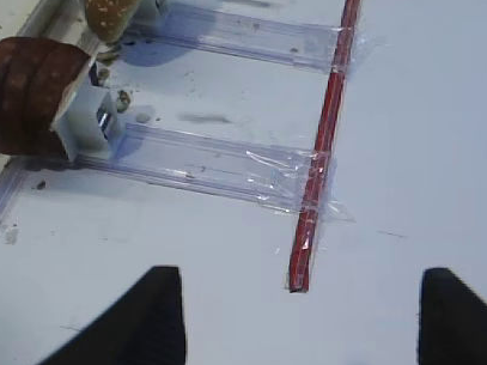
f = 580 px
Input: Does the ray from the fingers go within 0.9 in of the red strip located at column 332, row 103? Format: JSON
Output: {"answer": false}
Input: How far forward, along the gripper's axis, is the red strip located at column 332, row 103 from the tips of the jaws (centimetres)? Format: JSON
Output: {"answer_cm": 26}
